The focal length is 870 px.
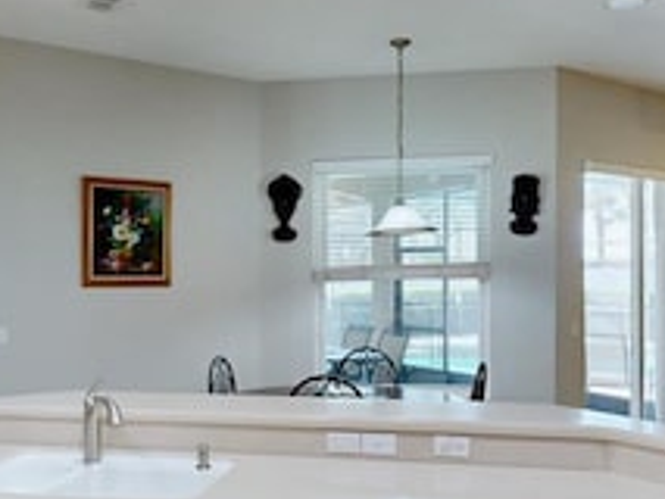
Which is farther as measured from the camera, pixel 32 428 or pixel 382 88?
pixel 382 88

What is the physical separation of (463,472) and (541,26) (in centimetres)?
287

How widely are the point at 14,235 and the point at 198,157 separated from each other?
4.32 ft

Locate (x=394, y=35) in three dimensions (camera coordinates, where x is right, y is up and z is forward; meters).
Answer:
(0.34, 1.16, 4.79)

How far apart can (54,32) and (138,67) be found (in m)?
0.70

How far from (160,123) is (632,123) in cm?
324

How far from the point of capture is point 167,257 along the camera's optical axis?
5.47 meters

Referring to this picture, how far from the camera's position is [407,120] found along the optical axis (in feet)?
18.8

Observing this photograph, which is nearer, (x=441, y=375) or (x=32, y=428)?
(x=32, y=428)

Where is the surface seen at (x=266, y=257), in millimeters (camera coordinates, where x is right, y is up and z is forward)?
(-449, -58, 5887)

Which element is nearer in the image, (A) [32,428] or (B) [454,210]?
(A) [32,428]

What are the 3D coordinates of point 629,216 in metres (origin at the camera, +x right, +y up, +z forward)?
(2.37, 0.26, 7.02)

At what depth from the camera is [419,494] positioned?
7.51ft

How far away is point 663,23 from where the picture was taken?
15.0 ft

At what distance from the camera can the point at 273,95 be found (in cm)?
593

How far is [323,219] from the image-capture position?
19.2 ft

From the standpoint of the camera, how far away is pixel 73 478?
2.59m

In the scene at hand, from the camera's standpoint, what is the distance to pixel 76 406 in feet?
9.53

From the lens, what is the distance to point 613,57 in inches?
209

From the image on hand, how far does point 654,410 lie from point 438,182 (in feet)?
9.68

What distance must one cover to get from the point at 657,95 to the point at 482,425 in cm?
459
